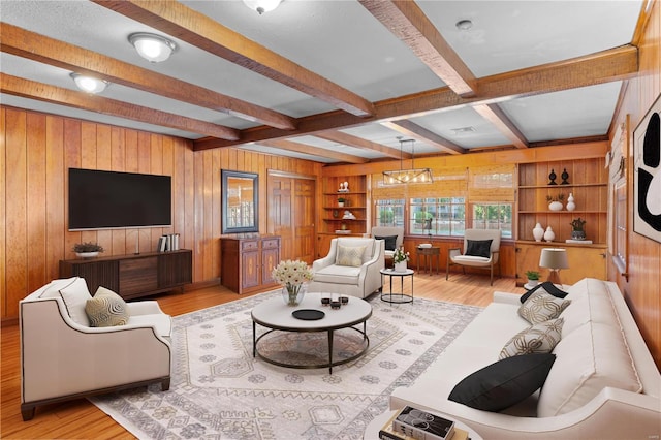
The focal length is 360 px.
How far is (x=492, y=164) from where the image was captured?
6.99 metres

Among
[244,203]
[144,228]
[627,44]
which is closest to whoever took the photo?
[627,44]

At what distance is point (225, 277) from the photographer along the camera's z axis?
21.1 feet

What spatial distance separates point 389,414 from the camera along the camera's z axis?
58.9 inches

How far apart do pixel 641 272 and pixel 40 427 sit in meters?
3.97

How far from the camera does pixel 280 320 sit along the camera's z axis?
10.2 feet

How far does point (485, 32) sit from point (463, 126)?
2.92 meters

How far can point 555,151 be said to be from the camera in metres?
6.27

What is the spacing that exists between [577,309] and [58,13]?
3.79m

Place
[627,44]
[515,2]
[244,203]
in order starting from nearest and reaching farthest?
[515,2] → [627,44] → [244,203]

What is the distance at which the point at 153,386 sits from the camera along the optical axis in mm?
2773

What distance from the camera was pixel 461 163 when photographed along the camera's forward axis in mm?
7227

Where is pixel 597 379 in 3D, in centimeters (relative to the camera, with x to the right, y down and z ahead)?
(100, 60, 133)

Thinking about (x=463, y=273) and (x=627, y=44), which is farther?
(x=463, y=273)

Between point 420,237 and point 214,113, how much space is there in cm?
527

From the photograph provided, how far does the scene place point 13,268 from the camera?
4352 millimetres

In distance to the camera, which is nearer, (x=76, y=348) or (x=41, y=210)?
(x=76, y=348)

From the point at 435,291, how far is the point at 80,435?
500 centimetres

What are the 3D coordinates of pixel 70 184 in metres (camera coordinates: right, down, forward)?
(-3.48, -0.48, 4.76)

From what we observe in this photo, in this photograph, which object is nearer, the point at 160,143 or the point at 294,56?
the point at 294,56

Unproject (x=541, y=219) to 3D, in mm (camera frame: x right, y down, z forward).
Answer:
(4045, -10, 6801)

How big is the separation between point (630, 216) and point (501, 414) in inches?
83.7

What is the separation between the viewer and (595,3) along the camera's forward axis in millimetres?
2164
